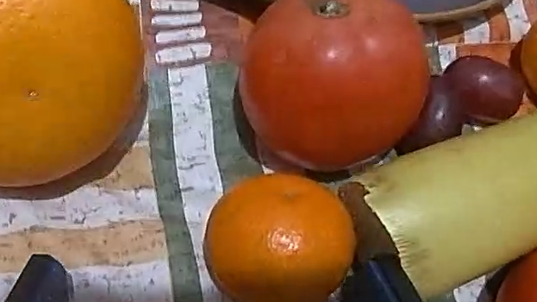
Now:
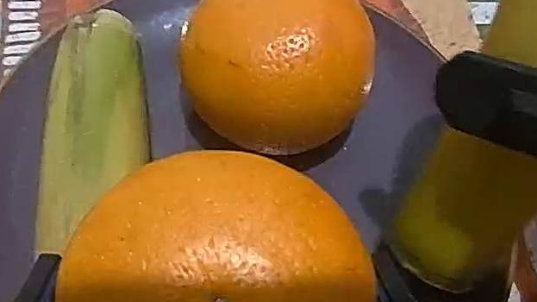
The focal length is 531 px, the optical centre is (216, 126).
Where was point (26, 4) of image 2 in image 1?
out of view
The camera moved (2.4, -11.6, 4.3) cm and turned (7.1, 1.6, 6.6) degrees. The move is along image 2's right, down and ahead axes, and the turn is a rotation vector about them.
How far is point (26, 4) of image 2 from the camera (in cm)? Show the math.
Match in image 1: out of view, so can't triangulate
Estimated depth ≈ 22.9 cm
